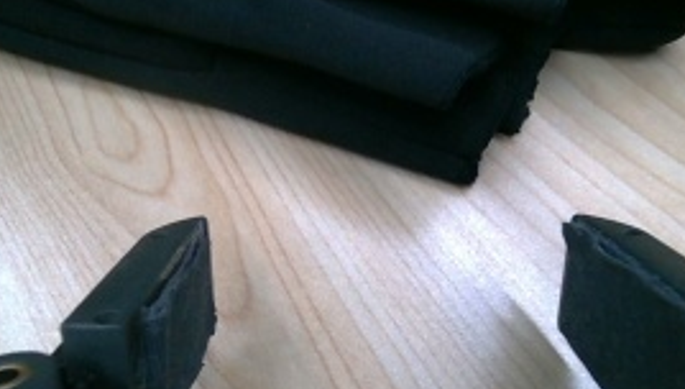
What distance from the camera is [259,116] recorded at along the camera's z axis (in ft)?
0.450

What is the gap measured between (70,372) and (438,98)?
8.5 centimetres

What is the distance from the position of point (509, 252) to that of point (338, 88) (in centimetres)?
5.4

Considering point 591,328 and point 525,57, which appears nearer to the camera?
point 591,328

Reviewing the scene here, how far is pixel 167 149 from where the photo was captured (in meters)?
0.134

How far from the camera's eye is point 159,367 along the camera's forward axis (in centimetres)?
6.5

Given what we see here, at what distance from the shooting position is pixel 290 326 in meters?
0.112

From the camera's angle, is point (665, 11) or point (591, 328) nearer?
point (591, 328)

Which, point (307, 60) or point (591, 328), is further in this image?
point (307, 60)

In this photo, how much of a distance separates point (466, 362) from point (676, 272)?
0.046 meters

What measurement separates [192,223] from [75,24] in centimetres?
8.6

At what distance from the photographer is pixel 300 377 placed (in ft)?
0.349

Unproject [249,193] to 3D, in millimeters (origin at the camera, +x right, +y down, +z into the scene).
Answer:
(-21, 0, 128)

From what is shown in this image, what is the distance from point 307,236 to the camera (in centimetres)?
12.2

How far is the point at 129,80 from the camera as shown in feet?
0.470

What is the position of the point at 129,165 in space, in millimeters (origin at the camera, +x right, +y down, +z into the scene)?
(-51, -7, 132)

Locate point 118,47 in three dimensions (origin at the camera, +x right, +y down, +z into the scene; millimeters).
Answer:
(-57, -37, 141)

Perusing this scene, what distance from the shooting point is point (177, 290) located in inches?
2.85

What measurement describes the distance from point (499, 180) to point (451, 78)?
0.029 metres

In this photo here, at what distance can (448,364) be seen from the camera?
0.108 m

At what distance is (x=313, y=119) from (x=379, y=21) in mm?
27
